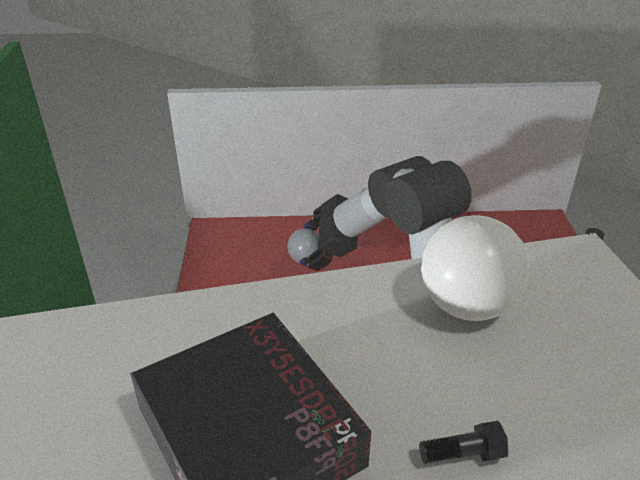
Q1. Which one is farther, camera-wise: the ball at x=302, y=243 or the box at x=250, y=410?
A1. ball

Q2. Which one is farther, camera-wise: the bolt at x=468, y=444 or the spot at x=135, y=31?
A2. spot at x=135, y=31

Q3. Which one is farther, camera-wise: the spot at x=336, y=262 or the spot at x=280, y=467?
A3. spot at x=336, y=262

